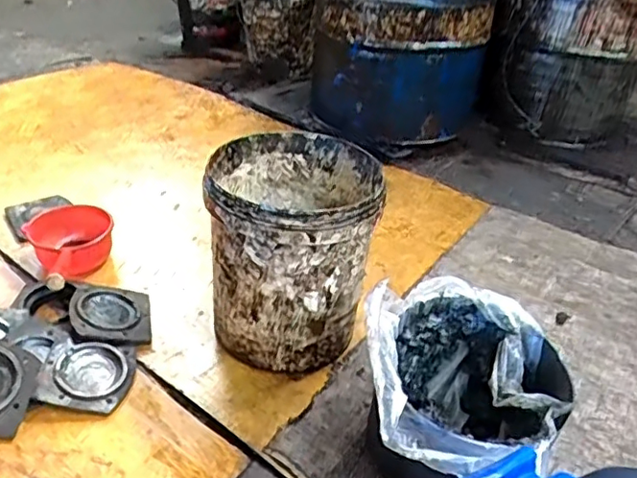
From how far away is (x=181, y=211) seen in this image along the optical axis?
4.456 ft

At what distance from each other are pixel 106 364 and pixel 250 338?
0.793 feet

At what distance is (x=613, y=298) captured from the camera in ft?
3.791

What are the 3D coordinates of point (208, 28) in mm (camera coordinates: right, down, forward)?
(-413, -791, 2235)

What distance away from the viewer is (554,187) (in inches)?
54.45

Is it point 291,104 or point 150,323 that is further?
point 291,104

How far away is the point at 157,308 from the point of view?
109.2 cm

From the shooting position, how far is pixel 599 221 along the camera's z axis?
1.331 meters

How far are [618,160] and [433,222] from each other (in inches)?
20.26

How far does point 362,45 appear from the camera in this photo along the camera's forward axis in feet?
4.750

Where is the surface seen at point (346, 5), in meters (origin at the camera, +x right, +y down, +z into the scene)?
(0.070, -0.577, 1.470)

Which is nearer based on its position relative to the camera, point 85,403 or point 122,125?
point 85,403

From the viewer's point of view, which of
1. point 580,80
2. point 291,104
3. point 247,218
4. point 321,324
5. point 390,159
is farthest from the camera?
point 291,104

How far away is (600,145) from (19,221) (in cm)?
135.2

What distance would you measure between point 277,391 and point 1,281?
60.7 centimetres

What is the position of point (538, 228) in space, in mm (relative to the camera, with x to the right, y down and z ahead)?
(458, -21, 1238)

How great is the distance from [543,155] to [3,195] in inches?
50.86

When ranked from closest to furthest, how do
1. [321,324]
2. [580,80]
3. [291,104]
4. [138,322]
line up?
1. [321,324]
2. [138,322]
3. [580,80]
4. [291,104]

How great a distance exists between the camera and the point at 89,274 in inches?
45.09

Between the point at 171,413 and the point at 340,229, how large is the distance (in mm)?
391

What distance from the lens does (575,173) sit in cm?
139.3

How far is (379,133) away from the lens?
1.452 meters

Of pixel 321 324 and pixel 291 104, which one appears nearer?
pixel 321 324
